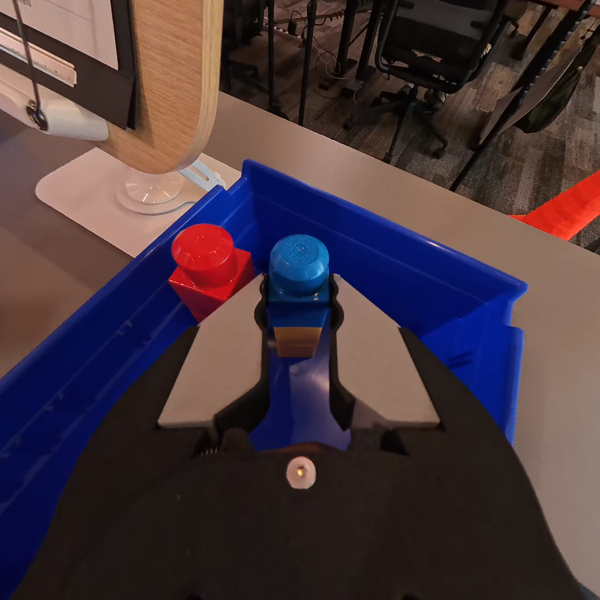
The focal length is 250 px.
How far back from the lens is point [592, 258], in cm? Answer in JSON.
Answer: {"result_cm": 31.4}
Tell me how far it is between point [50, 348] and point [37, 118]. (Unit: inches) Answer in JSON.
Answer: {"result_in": 4.2}
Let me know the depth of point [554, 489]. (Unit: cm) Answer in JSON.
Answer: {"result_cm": 19.8}
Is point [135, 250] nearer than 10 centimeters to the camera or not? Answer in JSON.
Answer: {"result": false}
